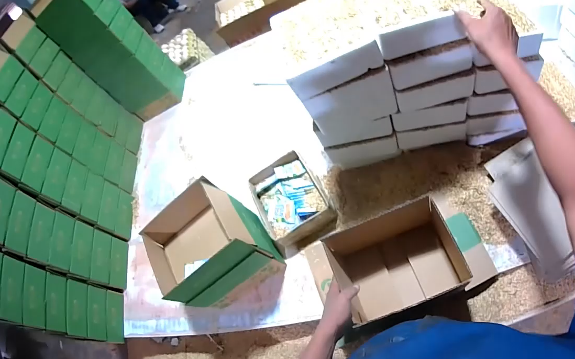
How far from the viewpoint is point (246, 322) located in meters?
0.826

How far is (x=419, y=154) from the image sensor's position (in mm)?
777

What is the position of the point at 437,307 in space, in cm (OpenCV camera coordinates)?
(34.8, 30.8, 66.1)

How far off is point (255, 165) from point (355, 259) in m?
0.446

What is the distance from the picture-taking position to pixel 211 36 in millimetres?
2760

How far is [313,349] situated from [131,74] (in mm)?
1262

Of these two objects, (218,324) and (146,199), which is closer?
(218,324)

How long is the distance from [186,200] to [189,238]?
0.370 ft

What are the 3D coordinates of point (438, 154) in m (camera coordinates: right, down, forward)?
(0.385, -0.067, 0.762)

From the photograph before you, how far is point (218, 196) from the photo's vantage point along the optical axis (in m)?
0.758

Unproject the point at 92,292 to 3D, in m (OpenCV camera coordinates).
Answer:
(-0.711, 0.382, 0.937)

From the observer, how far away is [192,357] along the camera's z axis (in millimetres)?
950

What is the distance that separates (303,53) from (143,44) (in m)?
0.984

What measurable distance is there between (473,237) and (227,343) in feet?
2.722

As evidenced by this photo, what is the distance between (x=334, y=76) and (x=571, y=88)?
2.487 ft

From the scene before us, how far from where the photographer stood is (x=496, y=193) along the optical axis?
0.611 metres

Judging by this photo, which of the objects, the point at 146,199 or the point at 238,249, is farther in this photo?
the point at 146,199

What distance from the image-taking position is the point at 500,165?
0.664 m

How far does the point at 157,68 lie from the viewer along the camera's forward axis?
4.274ft

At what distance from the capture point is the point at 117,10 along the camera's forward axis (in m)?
1.053

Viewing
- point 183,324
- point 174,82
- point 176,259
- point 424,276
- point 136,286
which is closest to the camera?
point 424,276

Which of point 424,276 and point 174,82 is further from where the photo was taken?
point 174,82

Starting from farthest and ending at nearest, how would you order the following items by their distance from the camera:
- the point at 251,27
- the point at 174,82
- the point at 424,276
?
the point at 251,27, the point at 174,82, the point at 424,276
